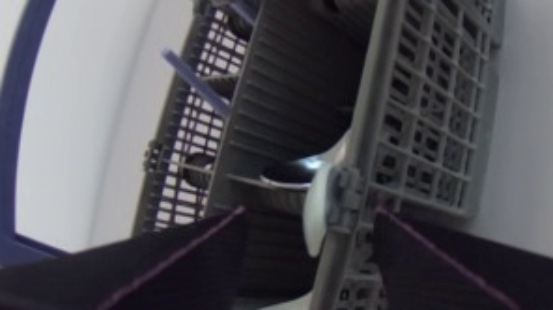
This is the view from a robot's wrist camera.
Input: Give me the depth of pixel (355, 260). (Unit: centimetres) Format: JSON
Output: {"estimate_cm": 13.7}
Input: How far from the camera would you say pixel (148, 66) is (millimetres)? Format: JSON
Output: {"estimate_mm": 620}
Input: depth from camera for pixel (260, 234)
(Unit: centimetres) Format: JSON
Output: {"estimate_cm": 20.2}
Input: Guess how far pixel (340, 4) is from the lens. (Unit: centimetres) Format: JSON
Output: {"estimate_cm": 20.1}
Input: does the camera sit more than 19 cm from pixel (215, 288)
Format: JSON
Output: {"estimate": false}
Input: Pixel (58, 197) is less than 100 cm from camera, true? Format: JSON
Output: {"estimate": true}
